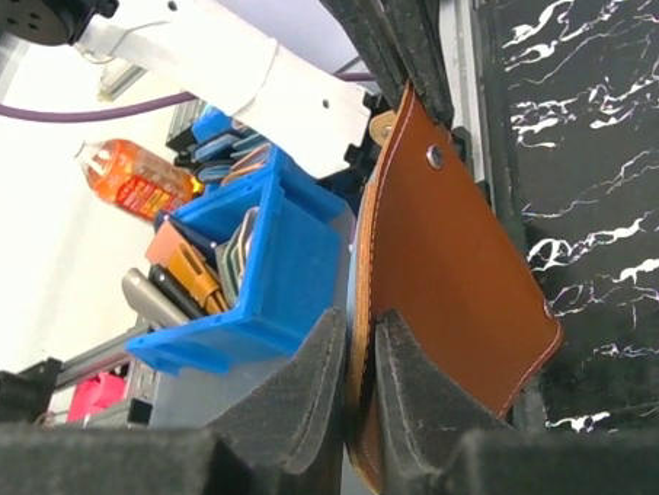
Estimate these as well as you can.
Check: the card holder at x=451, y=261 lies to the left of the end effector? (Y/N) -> N
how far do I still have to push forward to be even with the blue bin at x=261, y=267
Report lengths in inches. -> Roughly 10.5 inches.
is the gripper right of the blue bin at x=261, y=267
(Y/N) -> Y
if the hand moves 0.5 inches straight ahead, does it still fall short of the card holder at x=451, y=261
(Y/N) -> Y
